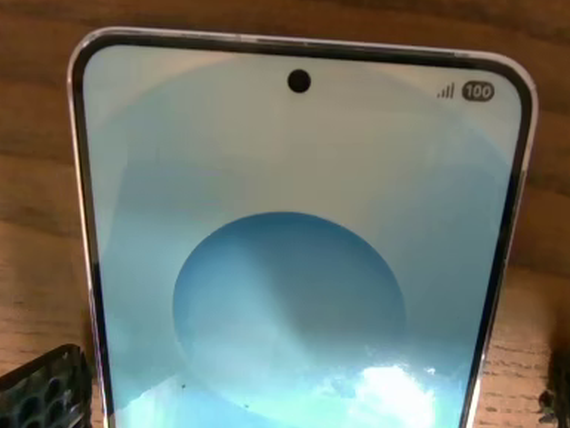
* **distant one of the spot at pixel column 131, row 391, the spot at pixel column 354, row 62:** spot at pixel column 131, row 391
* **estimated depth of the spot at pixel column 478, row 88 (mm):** 68
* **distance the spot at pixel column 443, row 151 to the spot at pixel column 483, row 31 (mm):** 20
